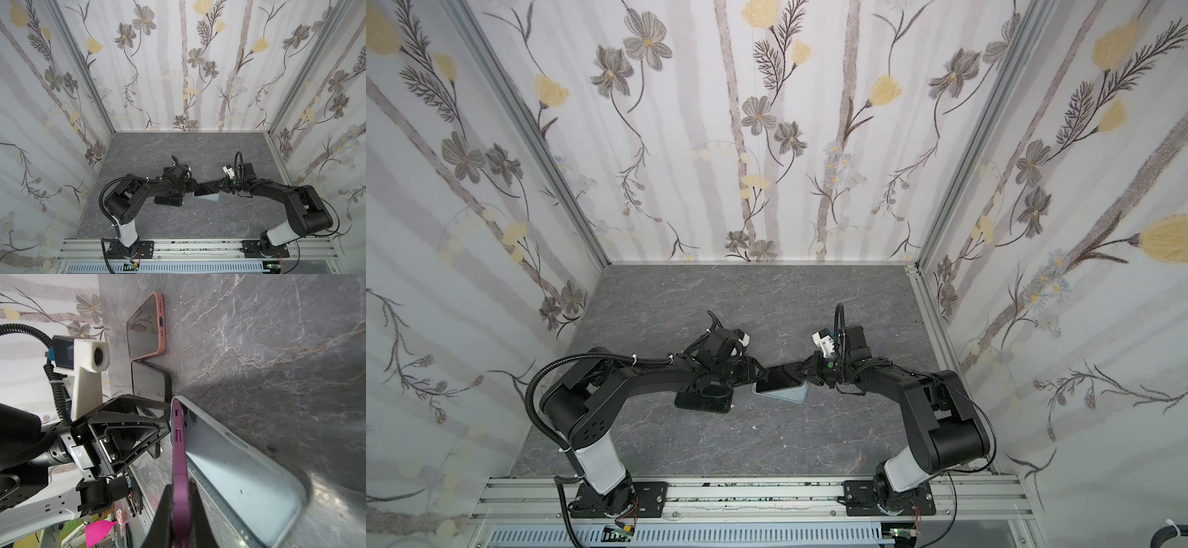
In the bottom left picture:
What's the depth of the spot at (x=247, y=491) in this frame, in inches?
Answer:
approximately 5.1 inches
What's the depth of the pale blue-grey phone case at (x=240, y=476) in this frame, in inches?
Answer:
approximately 5.2 inches
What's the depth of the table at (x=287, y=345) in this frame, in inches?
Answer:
approximately 3.6 inches
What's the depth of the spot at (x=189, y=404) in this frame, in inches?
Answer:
approximately 7.0 inches
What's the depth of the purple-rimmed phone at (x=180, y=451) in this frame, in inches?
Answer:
approximately 3.7 inches
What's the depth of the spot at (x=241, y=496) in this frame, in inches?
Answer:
approximately 5.3 inches
